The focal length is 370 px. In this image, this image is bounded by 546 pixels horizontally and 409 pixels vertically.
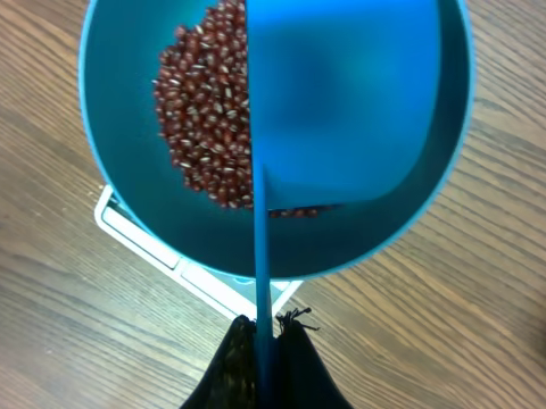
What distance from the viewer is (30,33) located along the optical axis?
26.7 cm

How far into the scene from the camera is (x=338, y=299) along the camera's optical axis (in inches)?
10.90

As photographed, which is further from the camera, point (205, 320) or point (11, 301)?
point (11, 301)

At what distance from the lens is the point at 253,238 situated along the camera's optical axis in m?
0.21

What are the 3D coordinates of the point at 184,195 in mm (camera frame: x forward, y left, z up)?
(209, 50, 5)

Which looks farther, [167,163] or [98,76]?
[167,163]

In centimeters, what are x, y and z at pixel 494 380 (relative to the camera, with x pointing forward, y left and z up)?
(27.2, -16.6, -13.2)

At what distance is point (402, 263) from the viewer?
10.39 inches

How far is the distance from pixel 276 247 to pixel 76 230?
188 mm

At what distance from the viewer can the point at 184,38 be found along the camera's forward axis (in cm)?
20.0

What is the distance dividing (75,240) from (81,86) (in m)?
0.17

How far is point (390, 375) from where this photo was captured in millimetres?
284

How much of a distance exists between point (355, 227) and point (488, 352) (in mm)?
175

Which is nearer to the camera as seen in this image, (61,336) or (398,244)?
(398,244)

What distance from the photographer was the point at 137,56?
0.625ft

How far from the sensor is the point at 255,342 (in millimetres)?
76

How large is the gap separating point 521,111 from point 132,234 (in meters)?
0.28
